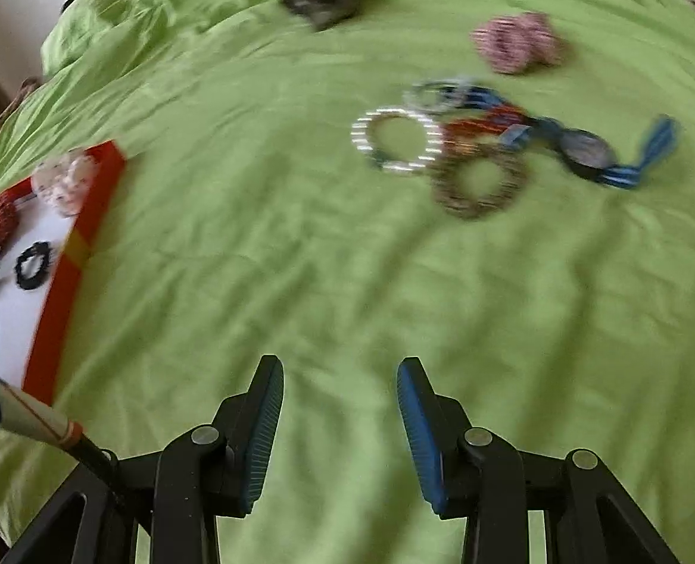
[request] Which is farther out, pixel (140, 15) or pixel (526, 396)? Answer in JSON.
[reply] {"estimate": "pixel (140, 15)"}
[request] Which is farther out, pixel (221, 66) or pixel (413, 545)? Answer in JSON.
[reply] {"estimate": "pixel (221, 66)"}
[request] Which is farther out, pixel (489, 405) or pixel (279, 52)? Answer in JSON.
[reply] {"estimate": "pixel (279, 52)"}
